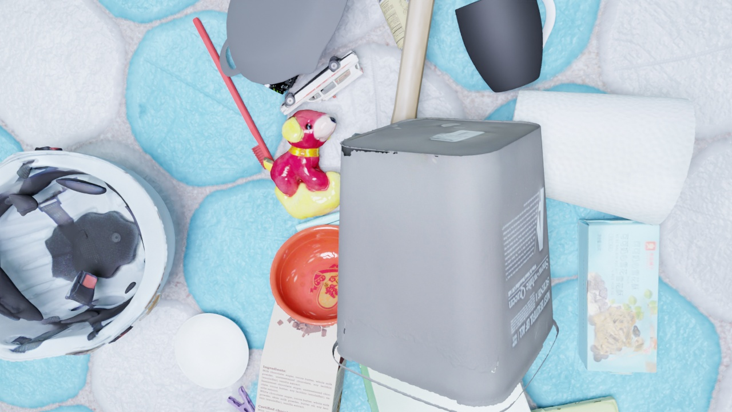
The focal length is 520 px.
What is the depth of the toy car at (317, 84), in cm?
64.0
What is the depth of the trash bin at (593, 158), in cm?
55.8
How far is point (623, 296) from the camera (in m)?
0.575
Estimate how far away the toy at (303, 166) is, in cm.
64.5
